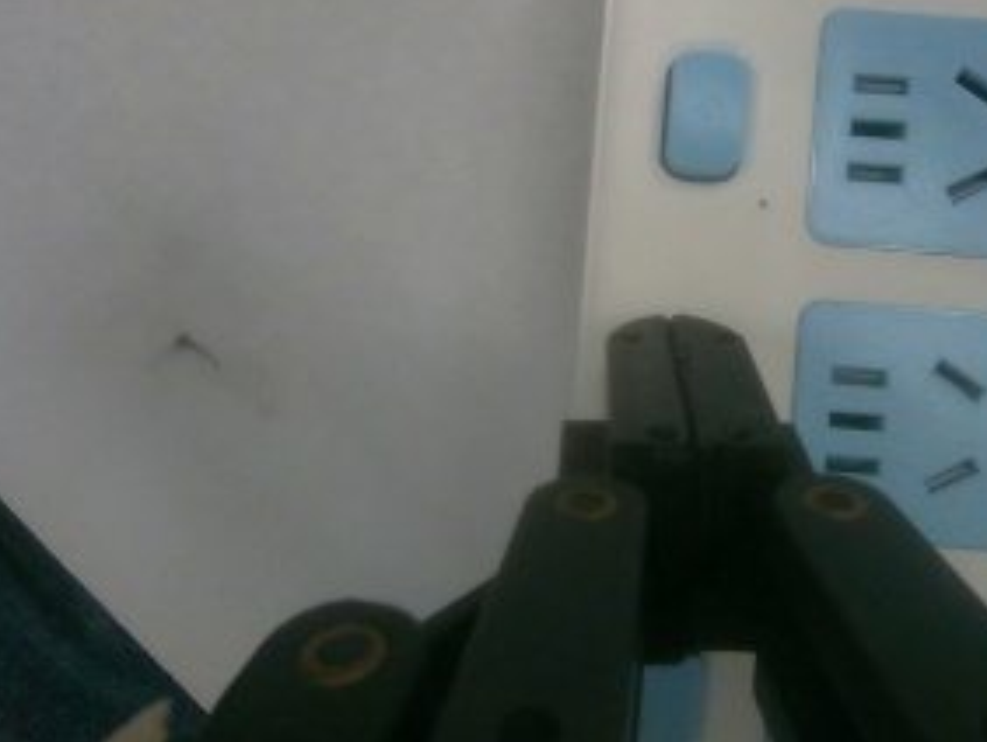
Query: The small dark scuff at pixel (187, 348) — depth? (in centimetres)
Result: roughly 14.1 cm
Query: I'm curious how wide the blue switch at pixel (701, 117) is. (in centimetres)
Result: roughly 1.2 cm
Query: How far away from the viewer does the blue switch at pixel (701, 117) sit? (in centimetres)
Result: roughly 10.8 cm
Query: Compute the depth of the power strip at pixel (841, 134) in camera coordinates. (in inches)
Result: roughly 4.3 in
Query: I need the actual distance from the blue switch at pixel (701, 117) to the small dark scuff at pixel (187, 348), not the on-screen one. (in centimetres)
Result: roughly 10.2 cm
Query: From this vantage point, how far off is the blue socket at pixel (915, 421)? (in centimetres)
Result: roughly 10.8 cm
